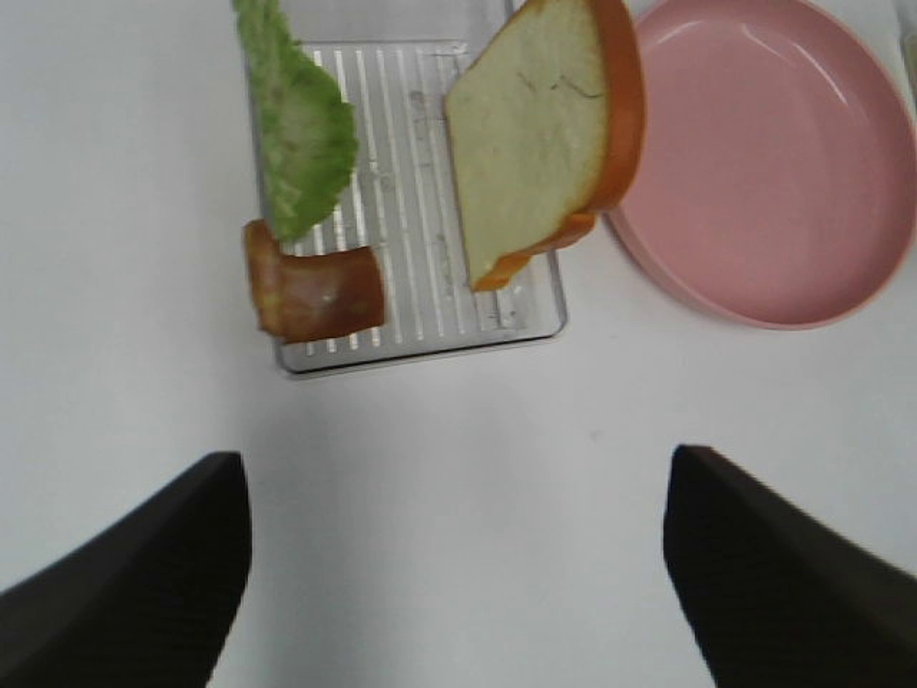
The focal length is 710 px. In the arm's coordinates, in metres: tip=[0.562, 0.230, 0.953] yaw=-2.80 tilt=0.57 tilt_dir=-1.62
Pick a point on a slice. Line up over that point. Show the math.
Slice: at (546, 115)
Where the gripper would land: (331, 450)
Offset right in the image ~ 0.074 m
Offset up in the image ~ 0.138 m
Image right, in the arm's axes = (cos(yaw), sin(yaw)) = (cos(-2.80), sin(-2.80)) = (-0.942, -0.335)
Image up, in the arm's axes = (-sin(yaw), cos(yaw)) = (0.335, -0.942)
Move = offset right * image right + offset up * image up = 0.074 * (-0.942, -0.335) + 0.138 * (0.335, -0.942) = (-0.023, -0.155) m
New position = tip + move = (0.562, 0.230) + (-0.023, -0.155) = (0.539, 0.075) m
Length of the move = sqrt((-0.023)**2 + (-0.155)**2) = 0.157 m
Already lined up (within 0.02 m)? 0.157 >= 0.02, so no
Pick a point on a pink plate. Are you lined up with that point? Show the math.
Pink plate: at (768, 208)
Where the gripper would land: (331, 450)
Offset right in the image ~ 0.250 m
Offset up in the image ~ 0.142 m
Image right, in the arm's axes = (cos(yaw), sin(yaw)) = (cos(-2.80), sin(-2.80)) = (-0.942, -0.335)
Image up, in the arm's axes = (-sin(yaw), cos(yaw)) = (0.335, -0.942)
Move = offset right * image right + offset up * image up = 0.250 * (-0.942, -0.335) + 0.142 * (0.335, -0.942) = (-0.188, -0.218) m
New position = tip + move = (0.562, 0.230) + (-0.188, -0.218) = (0.374, 0.012) m
Length of the move = sqrt((-0.188)**2 + (-0.218)**2) = 0.288 m
Lined up (within 0.02 m)? 0.288 >= 0.02, so no
